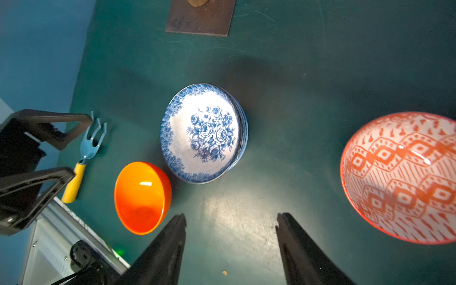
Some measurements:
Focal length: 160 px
| the blue-and-white bowl @ <203, 140> left-right relation to gripper | left |
| end effector to the floral bowl @ <398, 161> axial | 10 cm |
| remaining stroke from the gripper tips to the blue-and-white bowl @ <203, 140> | 14 cm |
| the floral bowl @ <398, 161> left-right offset from the fingertips | right by 20 cm |
